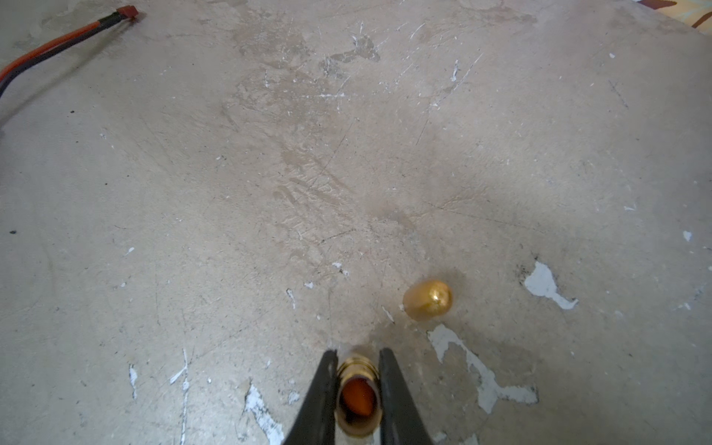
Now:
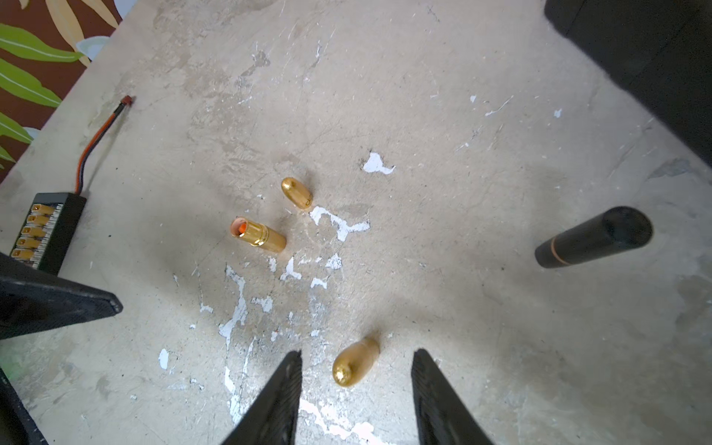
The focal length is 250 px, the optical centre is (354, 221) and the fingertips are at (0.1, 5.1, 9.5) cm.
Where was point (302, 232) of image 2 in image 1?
[412, 367]
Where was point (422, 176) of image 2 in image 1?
[622, 335]
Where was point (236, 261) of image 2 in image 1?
[271, 384]
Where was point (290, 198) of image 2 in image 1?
[421, 306]
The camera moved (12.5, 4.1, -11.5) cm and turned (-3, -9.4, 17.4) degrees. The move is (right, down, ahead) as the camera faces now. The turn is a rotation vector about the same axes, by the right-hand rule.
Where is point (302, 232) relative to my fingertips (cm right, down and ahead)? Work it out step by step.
Match in image 1: (412, 367)
Lens distortion: small
With the camera's turn undone = (412, 367) rotated by (3, 9.4, -17.4) degrees = (496, 328)
Shift in x = 496 − 302 = 194 px
Pixels from centre = 496 − 354 = 142 px
Depth = (focal length × move right − pixels from centre × move ahead) ÷ shift = (250 × 12.5 − 142 × (-11.5)) ÷ 194 = (3125 − (-1633)) ÷ 194 = 4758 ÷ 194 = 24.5 cm
Right of the camera = (x − centre x) × depth ÷ focal length = (302 − 354) × 24.5 ÷ 250 = -5.1 cm
Down from the camera = (y − centre y) × depth ÷ focal length = (232 − 221) × 24.5 ÷ 250 = 1.1 cm
Offset = (right, down, depth) − fingertips = (-5.1, 1.1, 24.5) − (0.1, 5.1, 9.5) = (-5.2, -4.0, 15.0) cm
Between the fingers? no
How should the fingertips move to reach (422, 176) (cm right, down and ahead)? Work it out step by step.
Match in image 1: (622, 335)
Lens distortion: small
With the camera's turn undone = (622, 335) rotated by (3, 9.4, -17.4) degrees = (752, 235)
Shift in x = 752 − 422 = 330 px
Pixels from centre = 752 − 354 = 398 px
Depth = (focal length × move right − pixels from centre × move ahead) ÷ shift = (250 × 12.5 − 398 × (-11.5)) ÷ 330 = (3125 − (-4577)) ÷ 330 = 7702 ÷ 330 = 23.3 cm
Right of the camera ≈ 6.3 cm
Down from the camera ≈ -3.9 cm
Offset = (right, down, depth) − fingertips = (6.3, -3.9, 23.3) − (0.1, 5.1, 9.5) = (6.2, -9.0, 13.8) cm
Between the fingers? no
